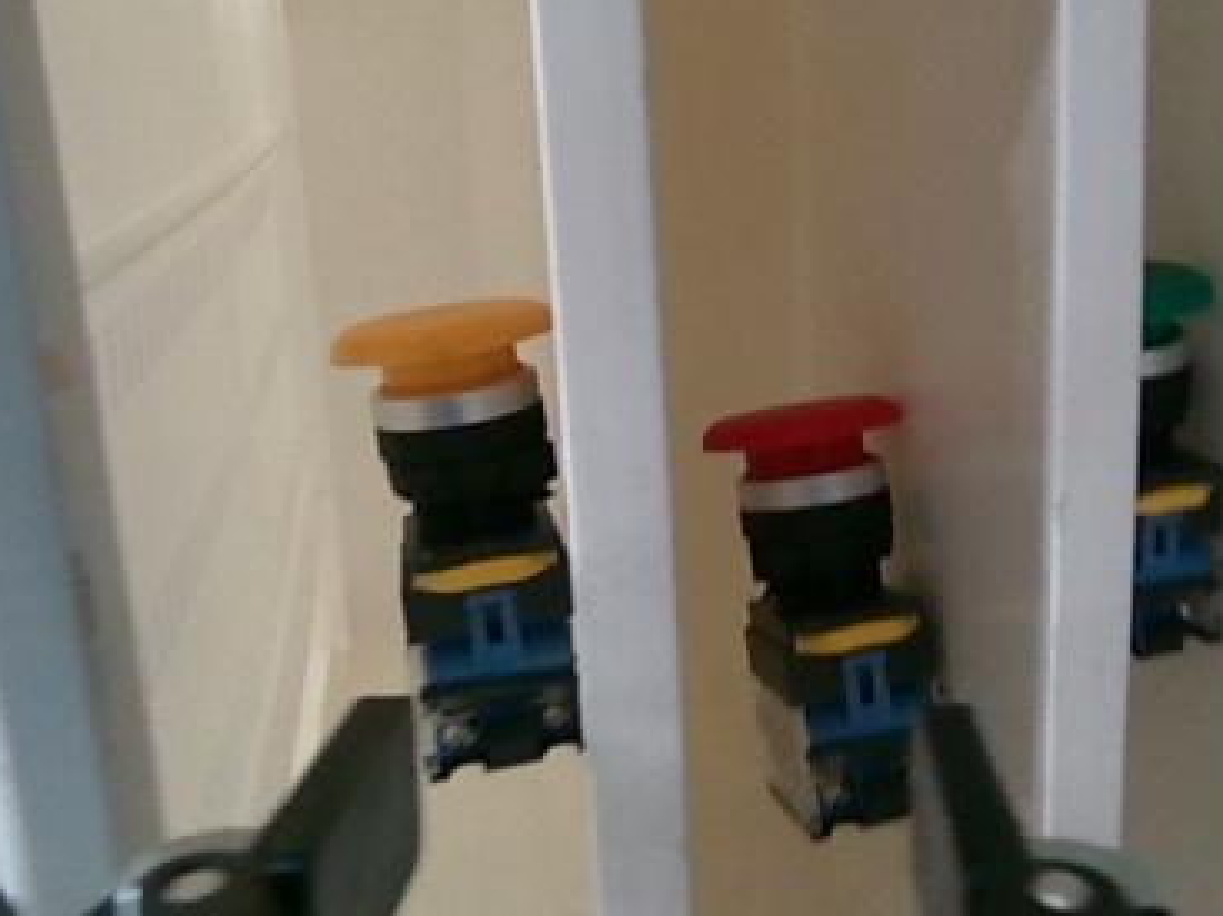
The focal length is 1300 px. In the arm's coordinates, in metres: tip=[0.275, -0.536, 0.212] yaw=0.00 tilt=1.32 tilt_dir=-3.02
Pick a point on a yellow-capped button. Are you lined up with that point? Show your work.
Yellow-capped button: pixel (458, 507)
Where the gripper would land if it went straight down: (659, 805)
Offset right in the image ≈ -0.067 m
Offset up in the image ≈ 0.019 m
Image right, in the arm's axes = (cos(yaw), sin(yaw)) = (cos(0.00), sin(0.00)) = (1.000, 0.000)
Image up, in the arm's axes = (-sin(yaw), cos(yaw)) = (0.000, 1.000)
Move = offset right × image right + offset up × image up = -0.067 × (1.000, 0.000) + 0.019 × (0.000, 1.000) = (-0.067, 0.019) m
Target = tip + move = (0.275, -0.536) + (-0.067, 0.019) = (0.208, -0.517) m
Distance to move = √((-0.067)² + 0.019²) = 0.070 m
Lined up (within 0.02 m)? 0.070 ≥ 0.02, so no
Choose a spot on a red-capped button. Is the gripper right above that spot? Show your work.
Red-capped button: pixel (811, 584)
Where the gripper would land if it went straight down: (659, 805)
Offset right in the image ≈ -0.075 m (measured parallel to the ground, though from here the point appears right of the landing spot)
Offset up in the image ≈ -0.006 m (measured parallel to the ground, though from here the point appears above the landing spot)
Image right, in the arm's axes = (cos(yaw), sin(yaw)) = (cos(0.00), sin(0.00)) = (1.000, 0.000)
Image up, in the arm's axes = (-sin(yaw), cos(yaw)) = (0.000, 1.000)
Move = offset right × image right + offset up × image up = -0.075 × (1.000, 0.000) + (-0.006) × (0.000, 1.000) = (-0.075, -0.006) m
Target = tip + move = (0.275, -0.536) + (-0.075, -0.006) = (0.200, -0.542) m
Distance to move = √((-0.075)² + (-0.006)²) = 0.075 m
Lined up (within 0.02 m)? 0.075 ≥ 0.02, so no
